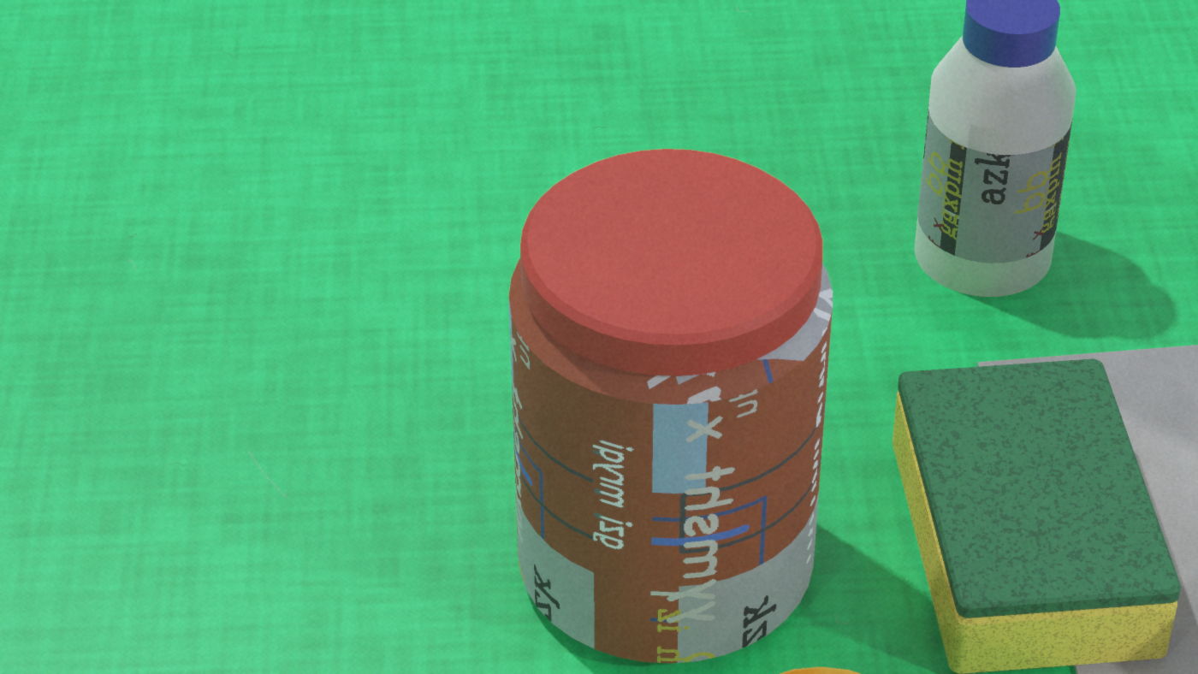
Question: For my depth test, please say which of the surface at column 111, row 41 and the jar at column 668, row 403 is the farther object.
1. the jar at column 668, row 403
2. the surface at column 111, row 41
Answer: 2. the surface at column 111, row 41

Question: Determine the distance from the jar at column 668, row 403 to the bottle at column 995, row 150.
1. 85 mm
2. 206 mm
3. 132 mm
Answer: 2. 206 mm

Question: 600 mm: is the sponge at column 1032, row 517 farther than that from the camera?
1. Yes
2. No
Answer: 1. Yes

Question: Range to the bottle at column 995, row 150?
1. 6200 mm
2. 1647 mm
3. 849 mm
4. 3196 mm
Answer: 3. 849 mm

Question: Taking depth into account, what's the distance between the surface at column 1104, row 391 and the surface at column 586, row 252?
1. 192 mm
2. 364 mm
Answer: 1. 192 mm

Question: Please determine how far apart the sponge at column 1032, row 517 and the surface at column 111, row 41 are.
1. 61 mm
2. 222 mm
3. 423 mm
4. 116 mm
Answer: 3. 423 mm

